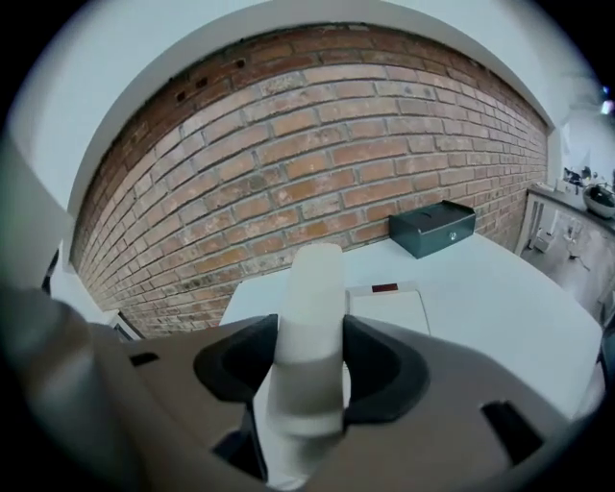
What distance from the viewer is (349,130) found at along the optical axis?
31.3 cm

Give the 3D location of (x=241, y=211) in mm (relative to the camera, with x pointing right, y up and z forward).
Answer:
(-195, 96, 388)

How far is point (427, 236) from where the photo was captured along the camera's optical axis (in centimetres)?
29.1

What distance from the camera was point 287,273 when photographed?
45.7 cm

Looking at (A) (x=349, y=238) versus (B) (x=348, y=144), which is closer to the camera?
(B) (x=348, y=144)

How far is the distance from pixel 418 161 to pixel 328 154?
0.948 ft

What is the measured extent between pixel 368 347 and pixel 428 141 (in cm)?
57.1

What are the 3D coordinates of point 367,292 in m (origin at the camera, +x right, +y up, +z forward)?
(0.095, -0.078, 0.224)

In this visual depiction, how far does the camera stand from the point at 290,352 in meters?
0.08

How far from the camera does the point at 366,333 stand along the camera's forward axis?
0.07m

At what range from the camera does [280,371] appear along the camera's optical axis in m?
0.07

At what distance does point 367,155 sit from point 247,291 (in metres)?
0.54

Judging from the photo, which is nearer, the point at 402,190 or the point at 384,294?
the point at 384,294

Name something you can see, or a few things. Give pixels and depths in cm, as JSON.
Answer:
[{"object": "white telephone handset", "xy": [312, 287], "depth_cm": 10.6}]

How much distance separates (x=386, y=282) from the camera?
307 millimetres

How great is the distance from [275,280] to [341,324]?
14.96 inches

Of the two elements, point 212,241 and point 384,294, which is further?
point 212,241

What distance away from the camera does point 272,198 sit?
1.242ft
